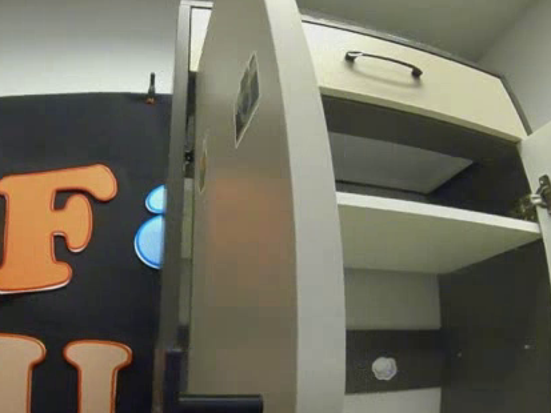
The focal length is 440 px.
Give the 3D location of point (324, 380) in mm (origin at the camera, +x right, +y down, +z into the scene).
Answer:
(11, 39, 79)

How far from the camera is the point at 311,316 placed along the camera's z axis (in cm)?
8.4

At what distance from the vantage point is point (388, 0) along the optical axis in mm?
447

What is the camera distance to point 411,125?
0.237 meters

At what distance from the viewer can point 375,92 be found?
0.709 feet

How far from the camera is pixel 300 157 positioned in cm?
9.6

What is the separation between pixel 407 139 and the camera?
0.251 meters

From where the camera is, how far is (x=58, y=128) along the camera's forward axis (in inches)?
10.59

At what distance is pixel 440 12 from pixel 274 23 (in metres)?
0.471

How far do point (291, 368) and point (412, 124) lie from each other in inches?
7.62

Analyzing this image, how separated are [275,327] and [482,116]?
21.2 centimetres

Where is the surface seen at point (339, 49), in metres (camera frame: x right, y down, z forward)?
(0.040, -0.099, 0.223)

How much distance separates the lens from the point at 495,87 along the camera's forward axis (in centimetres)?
25.2

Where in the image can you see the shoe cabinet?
(427, 235)
